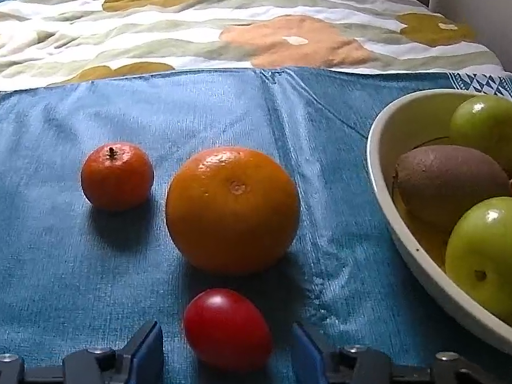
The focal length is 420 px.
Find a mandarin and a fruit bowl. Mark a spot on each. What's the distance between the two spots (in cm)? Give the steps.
Mandarin: pixel (117, 176), depth ≈ 20.2 cm
Fruit bowl: pixel (387, 199), depth ≈ 17.2 cm
Offset across the image ≈ 12.4 cm
Depth offset = 20.2 - 17.2 = 3.0 cm
Total distance = √(offset across the image² + depth offset²) = √(12.4² + 3.0²) = 12.8 cm
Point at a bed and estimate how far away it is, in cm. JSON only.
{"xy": [161, 14], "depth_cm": 86.4}
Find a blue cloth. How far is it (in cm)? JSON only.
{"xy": [48, 199], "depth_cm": 22.5}
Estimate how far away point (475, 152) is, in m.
0.186
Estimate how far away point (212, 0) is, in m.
0.906
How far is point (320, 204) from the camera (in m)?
0.215
